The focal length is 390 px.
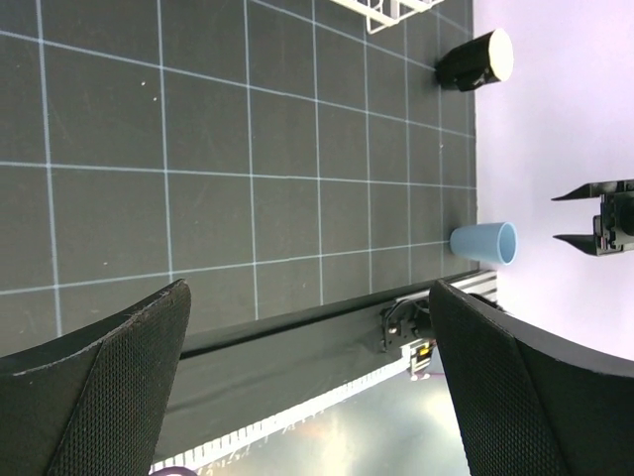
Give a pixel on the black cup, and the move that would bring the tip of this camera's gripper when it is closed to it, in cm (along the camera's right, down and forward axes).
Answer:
(474, 61), offset (27.2, -32.5, 51.4)

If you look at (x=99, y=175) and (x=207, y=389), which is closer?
(x=99, y=175)

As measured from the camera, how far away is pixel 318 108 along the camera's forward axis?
54.6 cm

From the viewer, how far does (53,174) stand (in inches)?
13.63

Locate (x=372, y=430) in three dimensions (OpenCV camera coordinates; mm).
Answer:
(90, 310, 630)

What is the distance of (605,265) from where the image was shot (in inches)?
28.98

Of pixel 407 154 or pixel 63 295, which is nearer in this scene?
pixel 63 295

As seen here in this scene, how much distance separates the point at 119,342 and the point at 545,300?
914mm

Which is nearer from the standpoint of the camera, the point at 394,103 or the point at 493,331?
the point at 493,331

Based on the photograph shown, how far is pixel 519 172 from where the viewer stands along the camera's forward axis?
0.838 metres

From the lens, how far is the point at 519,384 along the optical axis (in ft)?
0.280

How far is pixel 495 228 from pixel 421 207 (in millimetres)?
140

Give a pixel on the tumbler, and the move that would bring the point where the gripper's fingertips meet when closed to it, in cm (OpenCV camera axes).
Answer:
[483,243], offset (30.8, -1.2, 56.2)

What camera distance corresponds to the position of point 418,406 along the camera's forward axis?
0.712 meters

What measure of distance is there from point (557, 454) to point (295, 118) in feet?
1.630

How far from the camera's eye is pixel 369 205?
621 millimetres

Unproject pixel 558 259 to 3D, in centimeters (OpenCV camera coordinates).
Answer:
(49.7, 4.0, 79.8)

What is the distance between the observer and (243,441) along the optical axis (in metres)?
0.473

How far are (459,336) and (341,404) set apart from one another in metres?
0.510
